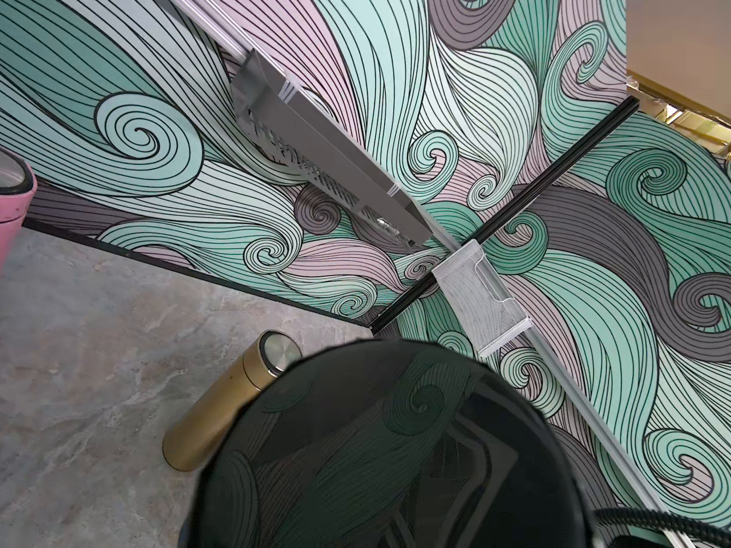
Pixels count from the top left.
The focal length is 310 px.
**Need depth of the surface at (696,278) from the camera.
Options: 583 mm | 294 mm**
583 mm

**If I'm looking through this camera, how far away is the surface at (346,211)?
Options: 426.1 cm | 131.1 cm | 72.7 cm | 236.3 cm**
72.7 cm

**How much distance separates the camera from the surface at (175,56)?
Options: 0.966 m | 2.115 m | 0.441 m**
0.441 m

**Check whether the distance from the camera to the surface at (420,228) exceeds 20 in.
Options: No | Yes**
Yes

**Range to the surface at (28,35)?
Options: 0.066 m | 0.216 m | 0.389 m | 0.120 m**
0.389 m

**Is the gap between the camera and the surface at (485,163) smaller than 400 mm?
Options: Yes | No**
No

